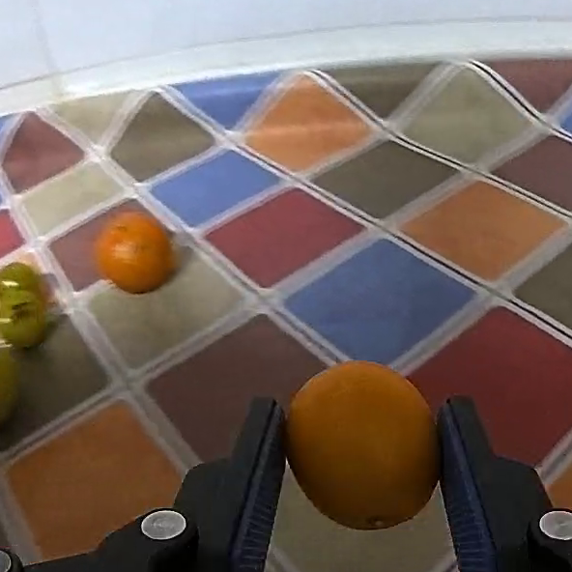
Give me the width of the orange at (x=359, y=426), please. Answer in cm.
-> 2.8cm
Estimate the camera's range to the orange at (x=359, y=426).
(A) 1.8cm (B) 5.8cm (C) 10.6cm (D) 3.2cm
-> C
